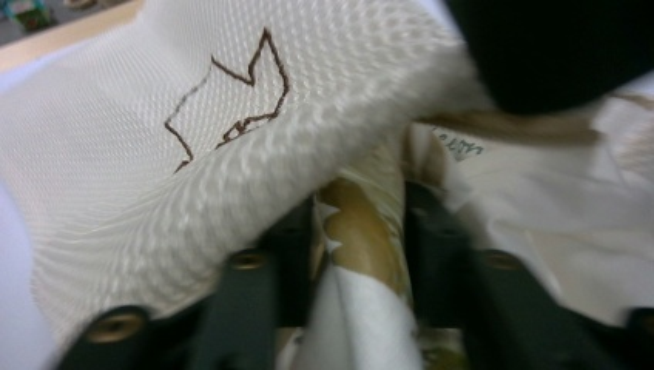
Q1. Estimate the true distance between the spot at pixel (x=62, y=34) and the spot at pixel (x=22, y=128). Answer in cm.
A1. Just about 14.4 cm.

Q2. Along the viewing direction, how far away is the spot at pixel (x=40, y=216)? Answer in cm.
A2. Its depth is about 19.8 cm.

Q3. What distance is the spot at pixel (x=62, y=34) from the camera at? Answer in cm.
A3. It's roughly 32.7 cm from the lens.

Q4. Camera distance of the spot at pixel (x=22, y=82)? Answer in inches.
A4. About 10.8 in from the camera.

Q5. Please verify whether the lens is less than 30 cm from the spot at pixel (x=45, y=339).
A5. Yes

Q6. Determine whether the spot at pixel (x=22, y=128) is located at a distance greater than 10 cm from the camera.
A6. Yes

